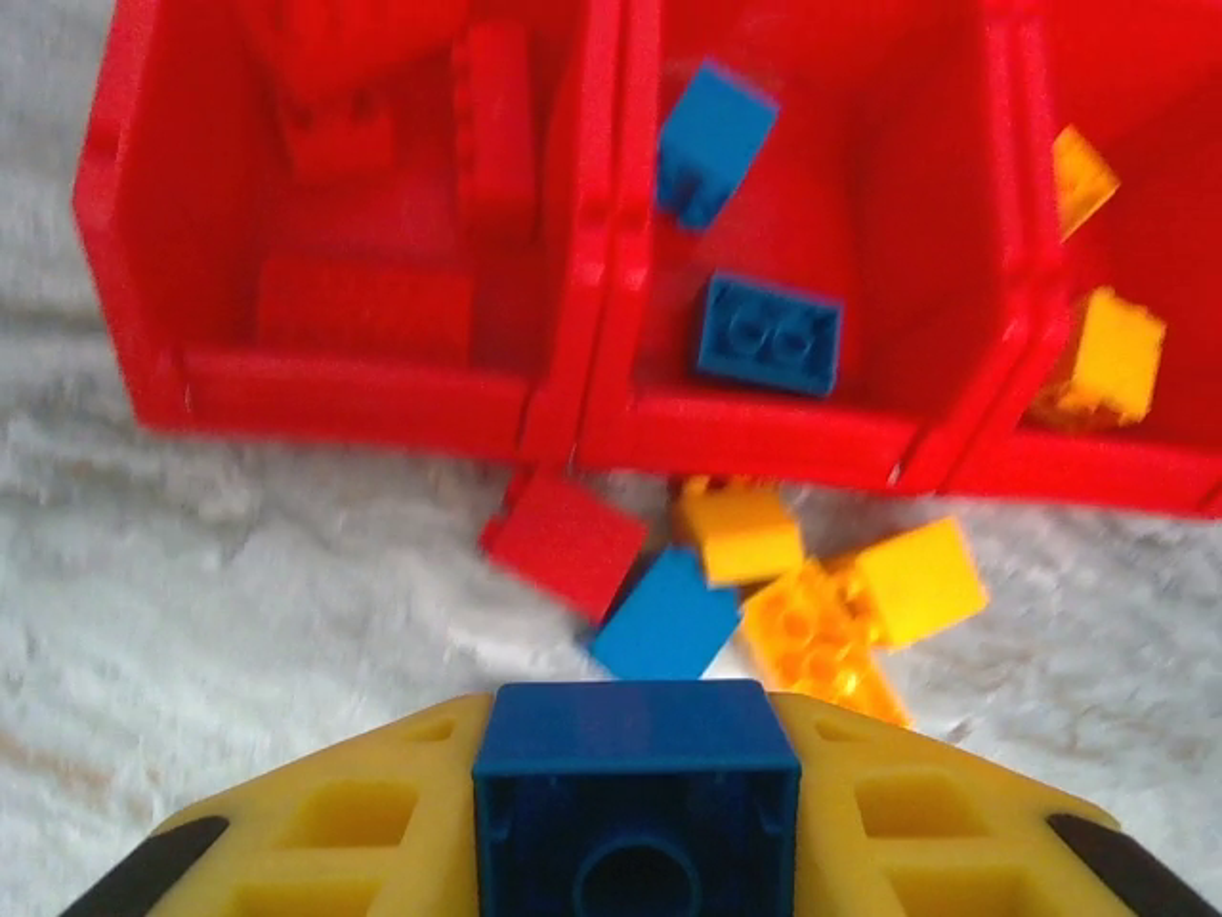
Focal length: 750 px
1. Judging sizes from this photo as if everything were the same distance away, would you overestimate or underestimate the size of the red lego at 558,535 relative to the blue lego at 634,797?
underestimate
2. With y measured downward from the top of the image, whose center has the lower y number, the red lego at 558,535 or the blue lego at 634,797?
the red lego
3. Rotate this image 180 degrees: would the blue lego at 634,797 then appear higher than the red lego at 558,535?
yes
